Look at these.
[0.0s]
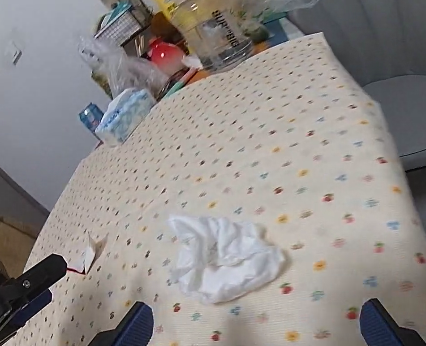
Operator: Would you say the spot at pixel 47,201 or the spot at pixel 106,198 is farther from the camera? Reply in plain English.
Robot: The spot at pixel 47,201 lies farther out.
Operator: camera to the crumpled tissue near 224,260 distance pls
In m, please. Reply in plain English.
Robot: Close to 0.176 metres.
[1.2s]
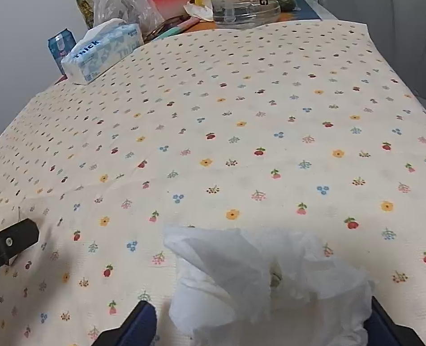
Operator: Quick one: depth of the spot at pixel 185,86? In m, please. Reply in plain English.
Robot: About 0.297 metres from the camera.
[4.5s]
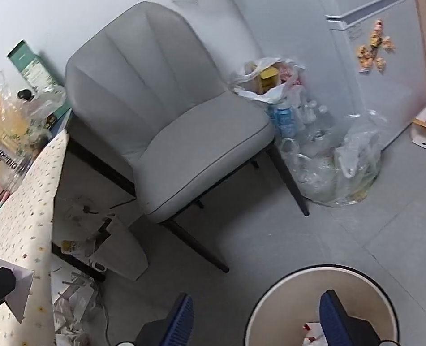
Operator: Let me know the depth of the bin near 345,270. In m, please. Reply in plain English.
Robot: The depth is 0.365 metres.
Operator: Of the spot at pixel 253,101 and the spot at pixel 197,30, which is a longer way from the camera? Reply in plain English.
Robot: I'd go with the spot at pixel 197,30.
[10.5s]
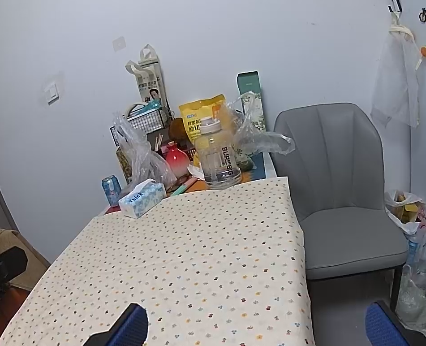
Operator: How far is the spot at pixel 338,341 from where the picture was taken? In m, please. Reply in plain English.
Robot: About 0.916 metres from the camera.
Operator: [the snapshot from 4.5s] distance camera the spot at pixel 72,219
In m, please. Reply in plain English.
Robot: Estimated at 1.193 metres.
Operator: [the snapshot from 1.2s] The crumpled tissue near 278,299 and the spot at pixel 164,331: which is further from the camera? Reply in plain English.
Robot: the spot at pixel 164,331
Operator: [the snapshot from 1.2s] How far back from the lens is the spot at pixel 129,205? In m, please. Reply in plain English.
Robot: The depth is 0.185 metres.
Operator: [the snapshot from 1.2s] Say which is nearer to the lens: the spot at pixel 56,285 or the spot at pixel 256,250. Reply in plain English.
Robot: The spot at pixel 256,250 is in front.
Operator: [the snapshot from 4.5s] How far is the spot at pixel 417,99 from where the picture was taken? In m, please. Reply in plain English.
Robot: Somewhere near 0.866 metres.
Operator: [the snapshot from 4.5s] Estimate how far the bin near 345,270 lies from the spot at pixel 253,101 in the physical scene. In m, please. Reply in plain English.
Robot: ~0.617 metres
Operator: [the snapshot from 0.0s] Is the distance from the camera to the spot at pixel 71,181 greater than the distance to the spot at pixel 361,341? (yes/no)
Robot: Yes
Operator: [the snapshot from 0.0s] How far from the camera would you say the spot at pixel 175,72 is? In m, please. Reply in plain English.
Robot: Its depth is about 0.750 metres.
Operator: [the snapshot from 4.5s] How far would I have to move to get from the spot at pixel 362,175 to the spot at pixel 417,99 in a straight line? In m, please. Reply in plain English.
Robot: Estimated: 0.471 metres.
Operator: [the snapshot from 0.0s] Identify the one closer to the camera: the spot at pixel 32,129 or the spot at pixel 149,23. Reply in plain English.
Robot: The spot at pixel 149,23 is closest.
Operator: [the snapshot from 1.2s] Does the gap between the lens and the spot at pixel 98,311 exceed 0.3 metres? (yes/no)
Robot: No
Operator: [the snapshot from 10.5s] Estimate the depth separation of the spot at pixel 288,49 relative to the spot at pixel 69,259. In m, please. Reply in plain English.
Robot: It's 0.427 metres farther away.
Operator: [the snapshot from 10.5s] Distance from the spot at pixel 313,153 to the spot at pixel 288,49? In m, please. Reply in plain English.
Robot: roughly 0.496 metres
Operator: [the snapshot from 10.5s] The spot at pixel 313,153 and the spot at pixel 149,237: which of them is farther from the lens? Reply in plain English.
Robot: The spot at pixel 313,153.
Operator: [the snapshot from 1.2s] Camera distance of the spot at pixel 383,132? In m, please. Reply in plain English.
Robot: The depth is 0.175 metres.
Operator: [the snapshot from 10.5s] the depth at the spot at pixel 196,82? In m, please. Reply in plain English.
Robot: The depth is 1.245 metres.
